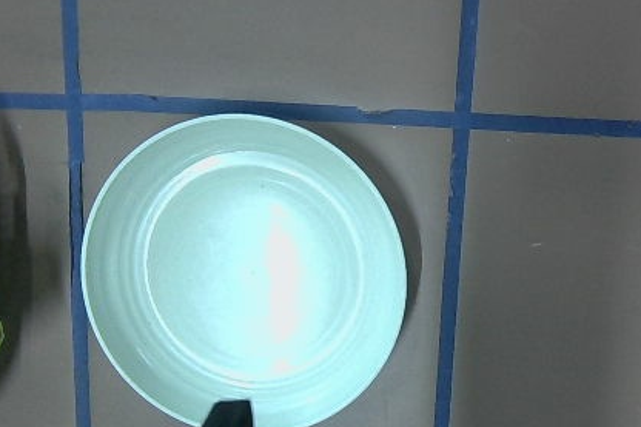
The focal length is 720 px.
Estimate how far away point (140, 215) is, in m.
0.438
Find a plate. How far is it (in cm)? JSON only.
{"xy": [244, 273], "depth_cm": 44.8}
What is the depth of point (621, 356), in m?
0.454
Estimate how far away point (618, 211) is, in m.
0.436
